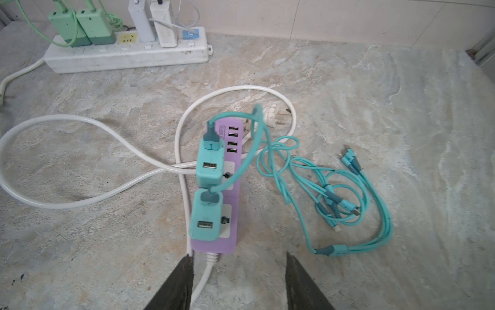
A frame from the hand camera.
<question>Teleop here, how wide is the plug at (x=205, y=226) so I can set the jaws?</question>
<answer>Roughly 0.026 m</answer>
<question>Of the purple power strip and the plug at (x=205, y=226), which lies nearer to the camera?</question>
<answer>The plug</answer>
